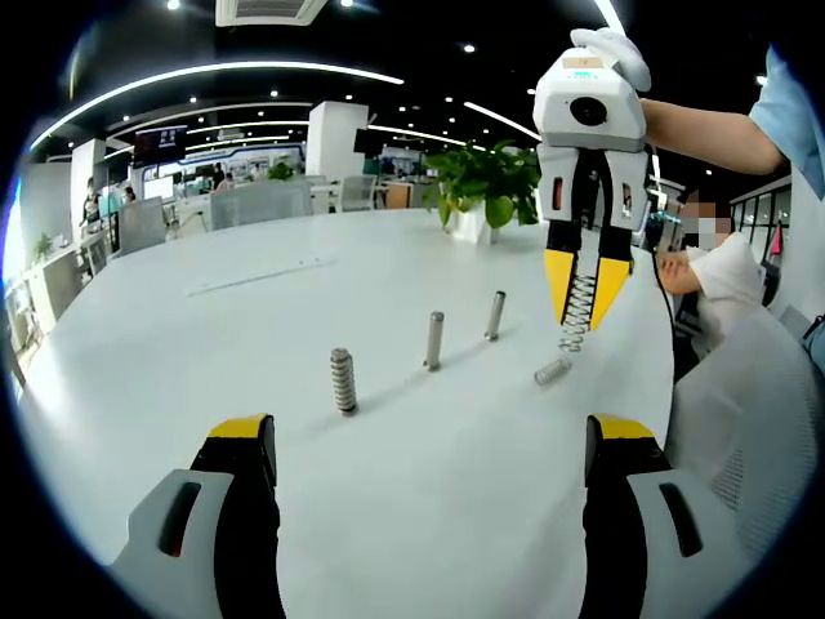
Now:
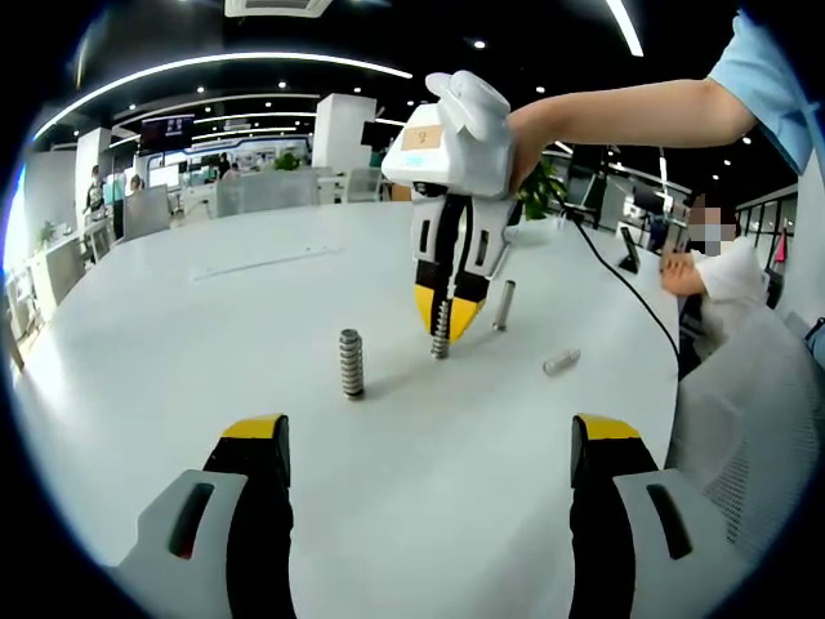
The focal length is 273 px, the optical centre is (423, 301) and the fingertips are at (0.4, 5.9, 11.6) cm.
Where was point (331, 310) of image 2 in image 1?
[325, 323]
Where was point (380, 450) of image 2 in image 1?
[374, 463]
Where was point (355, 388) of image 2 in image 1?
[348, 404]
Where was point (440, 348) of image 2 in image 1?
[432, 360]
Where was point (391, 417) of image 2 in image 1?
[385, 429]
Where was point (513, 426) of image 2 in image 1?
[506, 436]
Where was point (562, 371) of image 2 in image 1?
[554, 379]
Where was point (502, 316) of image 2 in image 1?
[493, 326]
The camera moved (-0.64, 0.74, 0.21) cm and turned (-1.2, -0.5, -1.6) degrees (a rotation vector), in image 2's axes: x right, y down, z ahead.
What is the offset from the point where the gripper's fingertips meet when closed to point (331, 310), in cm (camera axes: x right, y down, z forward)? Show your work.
Match in image 1: (325, 323)
Lens distortion: small
Corrected for the turn = (325, 323) rotated by (1.2, 0.5, 1.6) degrees = (327, 314)
Parallax in x = 327 - 331 = -4 px, too small to triangulate
Depth ≈ 31.2 cm
Right of the camera ≈ -10.9 cm
Down from the camera ≈ 1.0 cm
Offset = (right, down, depth) - fingertips = (-10.9, 1.0, 31.2) - (0.4, 5.9, 11.6) = (-11.3, -4.9, 19.6) cm
Would the fingertips close on that exact spot? no
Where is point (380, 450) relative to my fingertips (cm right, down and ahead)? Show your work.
Match in image 1: (374, 463)
Lens distortion: too large to triangulate
Depth ≈ 15.9 cm
Right of the camera ≈ -2.8 cm
Down from the camera ≈ 9.8 cm
Offset = (right, down, depth) - fingertips = (-2.8, 9.8, 15.9) - (0.4, 5.9, 11.6) = (-3.2, 3.9, 4.3) cm
Would the fingertips close on that exact spot? no
